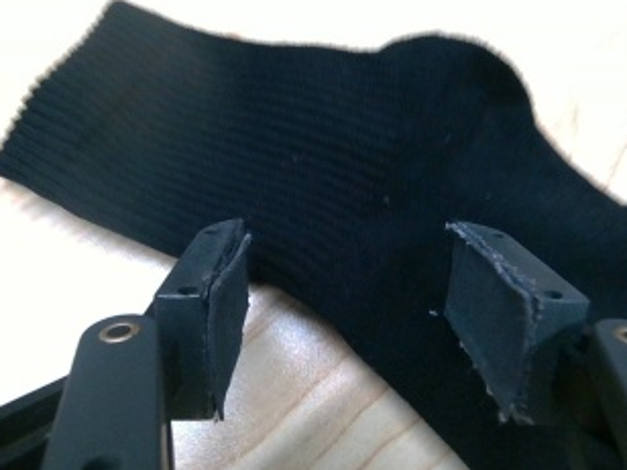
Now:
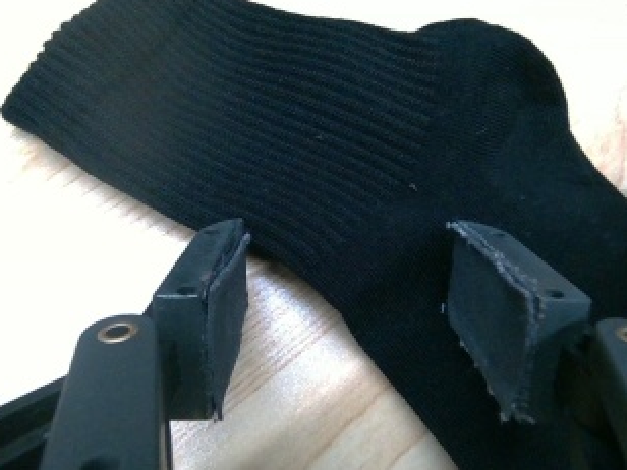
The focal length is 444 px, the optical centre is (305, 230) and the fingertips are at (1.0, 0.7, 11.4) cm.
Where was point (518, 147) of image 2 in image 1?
[484, 150]
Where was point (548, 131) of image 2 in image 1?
[513, 131]
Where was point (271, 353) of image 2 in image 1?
[269, 363]
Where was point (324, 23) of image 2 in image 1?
[289, 50]
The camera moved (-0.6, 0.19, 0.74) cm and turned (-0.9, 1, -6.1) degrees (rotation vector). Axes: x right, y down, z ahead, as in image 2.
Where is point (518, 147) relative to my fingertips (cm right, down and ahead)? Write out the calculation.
Same point in image 1: (484, 150)
Lens distortion: small
With the camera's turn undone = (484, 150) rotated by (0.9, -1, 6.1) degrees = (483, 162)
Shift in x = 483 - 518 = -35 px
Pixels from centre = 483 - 305 = 178 px
Depth = (focal length × move right - pixels from centre × move ahead) / shift = (444 × (-0.6) - 178 × 0.74) / (-35) = (-266.4 - 131.72) / (-35) = -398.12 / (-35) = 11.4 cm
Right of the camera = (x - centre x) × depth / focal length = (518 - 305) × 11.4 / 444 = 5.5 cm
Down from the camera = (y - centre y) × depth / focal length = (147 - 230) × 11.4 / 444 = -2.1 cm
Offset = (right, down, depth) - fingertips = (5.5, -2.1, 11.4) - (1.0, 0.7, 11.4) = (4.5, -2.8, 0.0) cm
Between the fingers? no
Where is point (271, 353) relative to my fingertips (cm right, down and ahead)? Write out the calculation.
Same point in image 1: (269, 363)
Lens distortion: small
With the camera's turn undone = (269, 363) rotated by (0.9, -1, 6.1) degrees = (248, 351)
Shift in x = 248 - 271 = -23 px
Pixels from centre = 248 - 305 = -57 px
Depth = (focal length × move right - pixels from centre × move ahead) / shift = (444 × (-0.6) - (-57) × 0.74) / (-23) = (-266.4 - (-42.18)) / (-23) = -224.22 / (-23) = 9.7 cm
Right of the camera = (x - centre x) × depth / focal length = (271 - 305) × 9.7 / 444 = -0.7 cm
Down from the camera = (y - centre y) × depth / focal length = (353 - 230) × 9.7 / 444 = 2.7 cm
Offset = (right, down, depth) - fingertips = (-0.7, 2.7, 9.7) - (1.0, 0.7, 11.4) = (-1.7, 2.0, -1.7) cm
Between the fingers? maybe
